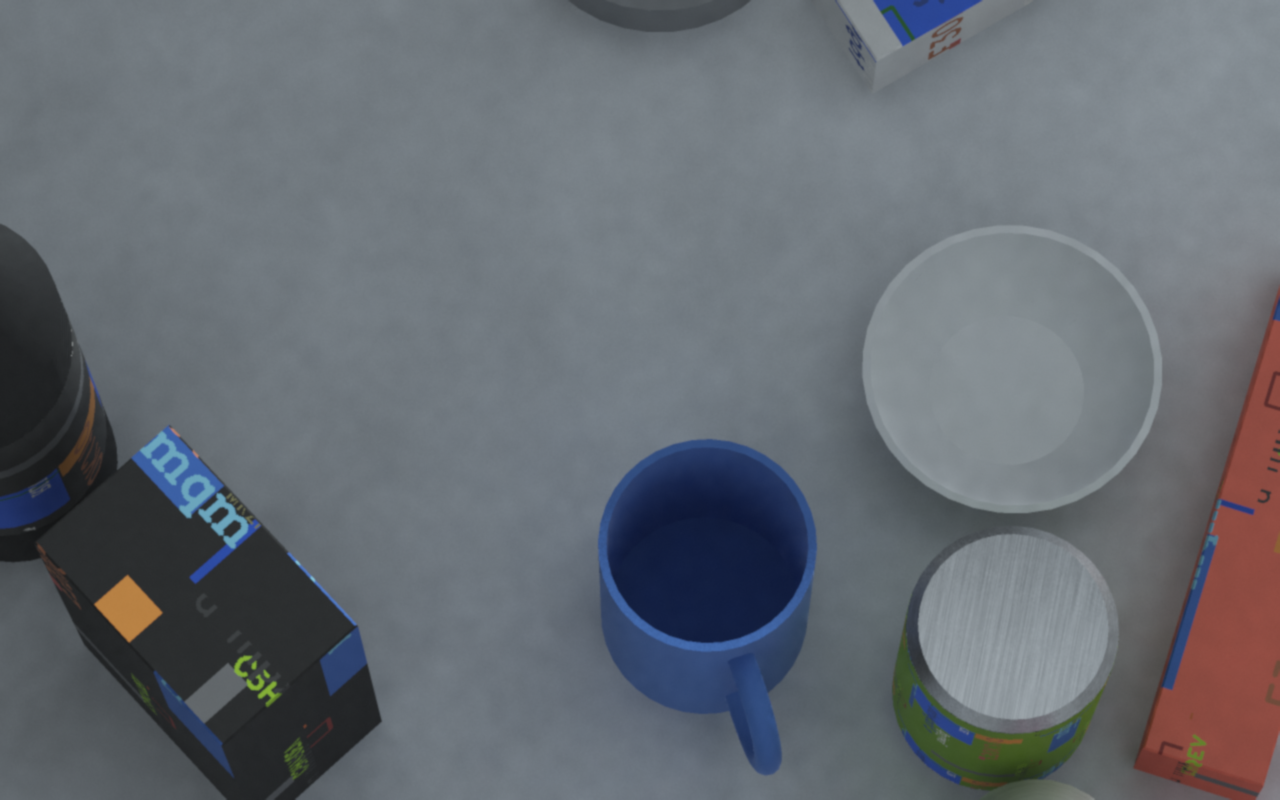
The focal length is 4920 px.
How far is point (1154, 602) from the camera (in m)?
1.821
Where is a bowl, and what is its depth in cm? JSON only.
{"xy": [1012, 369], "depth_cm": 184.2}
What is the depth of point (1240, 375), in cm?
184.5
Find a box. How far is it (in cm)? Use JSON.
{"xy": [212, 625], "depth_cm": 166.0}
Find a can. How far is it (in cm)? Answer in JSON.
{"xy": [1003, 656], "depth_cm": 170.3}
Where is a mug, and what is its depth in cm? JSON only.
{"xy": [708, 581], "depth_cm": 182.0}
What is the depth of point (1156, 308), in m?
1.852
